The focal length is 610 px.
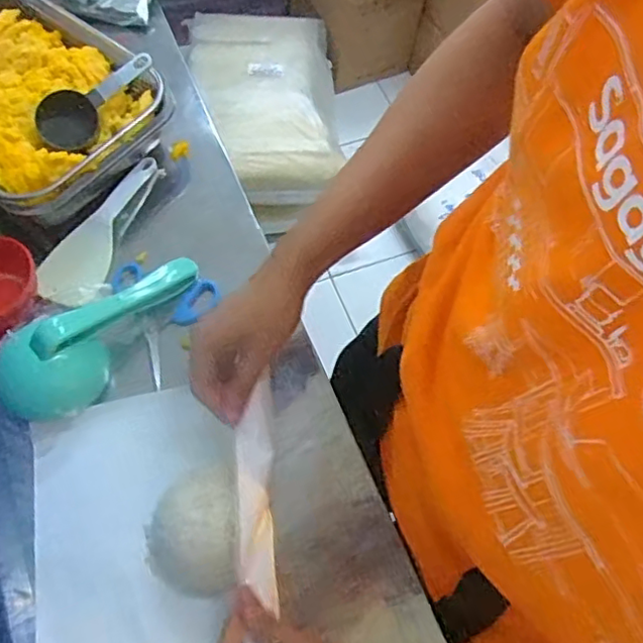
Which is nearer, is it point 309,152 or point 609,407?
point 609,407

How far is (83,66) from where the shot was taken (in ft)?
2.123

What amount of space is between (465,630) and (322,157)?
122.3 cm

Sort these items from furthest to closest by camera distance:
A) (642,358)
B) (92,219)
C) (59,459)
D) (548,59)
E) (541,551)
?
1. (92,219)
2. (59,459)
3. (541,551)
4. (548,59)
5. (642,358)

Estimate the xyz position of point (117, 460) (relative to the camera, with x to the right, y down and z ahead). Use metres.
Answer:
(-0.182, 0.121, 0.547)

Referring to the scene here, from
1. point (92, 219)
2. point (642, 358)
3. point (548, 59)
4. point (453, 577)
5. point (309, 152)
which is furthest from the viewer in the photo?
point (309, 152)

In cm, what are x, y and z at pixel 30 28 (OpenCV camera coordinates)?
(-34.3, -34.5, 66.4)

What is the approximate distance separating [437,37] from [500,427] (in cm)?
179.4

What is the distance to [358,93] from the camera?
6.168 feet

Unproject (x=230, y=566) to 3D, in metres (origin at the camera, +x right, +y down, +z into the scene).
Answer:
(-0.069, 0.179, 0.473)

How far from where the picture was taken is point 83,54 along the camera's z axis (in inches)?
25.44

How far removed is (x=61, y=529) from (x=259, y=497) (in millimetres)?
180

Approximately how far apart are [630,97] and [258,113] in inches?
54.25

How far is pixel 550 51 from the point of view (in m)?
0.230

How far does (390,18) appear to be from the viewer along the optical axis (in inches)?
69.87

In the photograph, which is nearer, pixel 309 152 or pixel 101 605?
pixel 101 605

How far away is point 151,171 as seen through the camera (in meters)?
0.668

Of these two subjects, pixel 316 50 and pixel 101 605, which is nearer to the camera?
pixel 101 605

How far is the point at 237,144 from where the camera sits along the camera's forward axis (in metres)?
1.421

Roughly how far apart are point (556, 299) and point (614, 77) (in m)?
0.080

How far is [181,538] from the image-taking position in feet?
1.568

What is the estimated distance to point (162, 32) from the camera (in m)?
0.787

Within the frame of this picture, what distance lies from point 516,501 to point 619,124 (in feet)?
0.551
